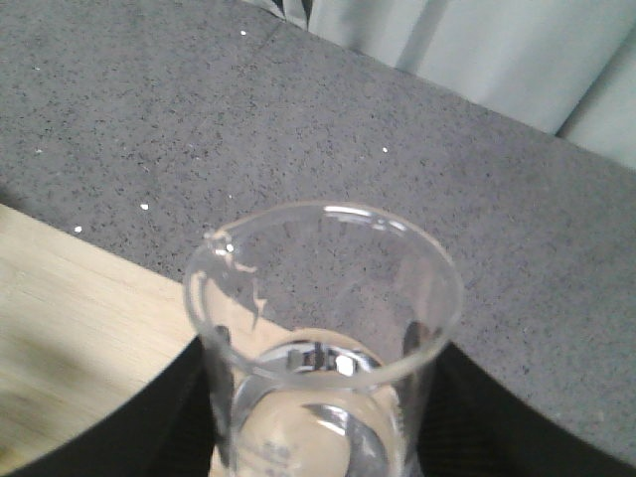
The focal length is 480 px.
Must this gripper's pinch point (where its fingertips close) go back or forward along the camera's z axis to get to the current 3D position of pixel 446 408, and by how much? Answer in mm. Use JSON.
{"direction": "back", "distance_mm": 29}

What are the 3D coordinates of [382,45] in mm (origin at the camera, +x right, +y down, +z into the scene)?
(65, -198, 529)

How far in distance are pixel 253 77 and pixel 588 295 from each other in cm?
36.8

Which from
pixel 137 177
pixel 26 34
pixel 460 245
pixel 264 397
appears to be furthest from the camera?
pixel 26 34

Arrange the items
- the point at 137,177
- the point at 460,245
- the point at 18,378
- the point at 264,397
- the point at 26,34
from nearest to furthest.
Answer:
the point at 264,397 < the point at 18,378 < the point at 137,177 < the point at 460,245 < the point at 26,34

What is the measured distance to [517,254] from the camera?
433 millimetres

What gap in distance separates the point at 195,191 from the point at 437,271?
21.2 centimetres

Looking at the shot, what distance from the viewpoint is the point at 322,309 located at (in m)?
0.114

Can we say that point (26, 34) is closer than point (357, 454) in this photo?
No

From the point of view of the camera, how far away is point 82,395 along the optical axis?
0.974 ft

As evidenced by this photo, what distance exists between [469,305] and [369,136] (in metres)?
0.184

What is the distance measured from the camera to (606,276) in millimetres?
438

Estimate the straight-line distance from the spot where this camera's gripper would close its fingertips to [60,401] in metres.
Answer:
0.246

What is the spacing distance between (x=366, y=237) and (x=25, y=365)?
276 mm

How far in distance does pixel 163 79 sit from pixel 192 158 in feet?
0.315

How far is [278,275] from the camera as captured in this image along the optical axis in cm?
11.3

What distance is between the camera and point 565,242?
17.72 inches

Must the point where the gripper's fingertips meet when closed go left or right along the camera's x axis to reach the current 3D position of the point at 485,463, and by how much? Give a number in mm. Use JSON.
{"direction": "right", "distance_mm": 23}

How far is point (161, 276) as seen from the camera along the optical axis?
1.124 feet

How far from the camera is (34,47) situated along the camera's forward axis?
44.9cm

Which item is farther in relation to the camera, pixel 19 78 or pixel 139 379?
pixel 19 78

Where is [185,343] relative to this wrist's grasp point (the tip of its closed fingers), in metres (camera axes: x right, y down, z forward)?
(-0.091, 0.044, 0.206)

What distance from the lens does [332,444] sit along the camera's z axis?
7.8 centimetres

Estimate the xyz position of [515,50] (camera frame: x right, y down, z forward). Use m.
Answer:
(0.184, -0.170, 0.467)

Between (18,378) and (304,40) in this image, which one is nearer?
(18,378)

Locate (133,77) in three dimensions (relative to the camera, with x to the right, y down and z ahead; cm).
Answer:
(-17.4, -14.0, 45.3)

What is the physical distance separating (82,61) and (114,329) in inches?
10.65
